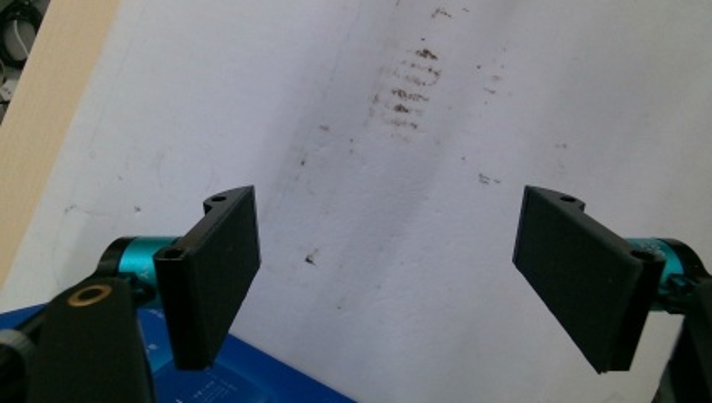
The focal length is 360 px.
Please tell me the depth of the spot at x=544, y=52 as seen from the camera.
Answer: 0.263 m.
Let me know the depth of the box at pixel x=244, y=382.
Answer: 0.238 m.
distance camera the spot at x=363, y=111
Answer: 0.280 m.
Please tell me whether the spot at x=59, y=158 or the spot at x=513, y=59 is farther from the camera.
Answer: The spot at x=59, y=158.
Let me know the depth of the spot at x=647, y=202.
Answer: 0.250 m.
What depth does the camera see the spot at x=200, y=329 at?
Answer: 0.074 m.
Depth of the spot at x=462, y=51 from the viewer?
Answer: 0.271 m.
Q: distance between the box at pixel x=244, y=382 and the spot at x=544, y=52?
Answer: 0.311 m.
